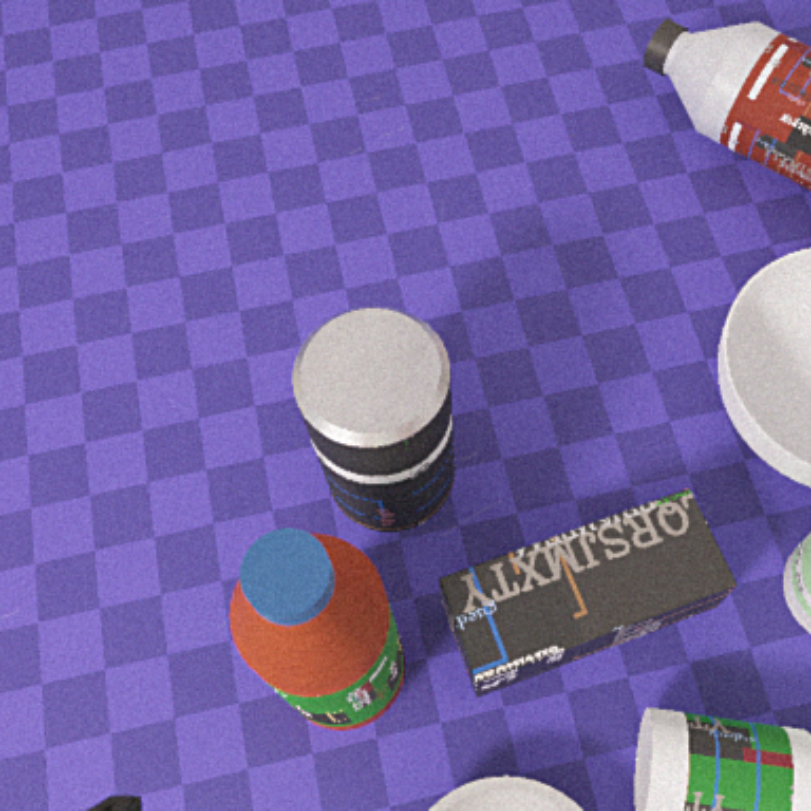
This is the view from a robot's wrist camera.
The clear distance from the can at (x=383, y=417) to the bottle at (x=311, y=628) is 3.8 cm.
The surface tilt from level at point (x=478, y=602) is 0°.
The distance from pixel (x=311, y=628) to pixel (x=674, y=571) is 18.7 cm.
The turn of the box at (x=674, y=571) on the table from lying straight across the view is 19°.
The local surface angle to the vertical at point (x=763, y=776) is 89°.
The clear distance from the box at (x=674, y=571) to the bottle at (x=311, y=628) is 2.5 cm.
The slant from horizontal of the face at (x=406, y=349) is 0°.
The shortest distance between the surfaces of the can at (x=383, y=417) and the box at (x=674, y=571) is 3.9 cm.
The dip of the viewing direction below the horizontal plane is 65°.
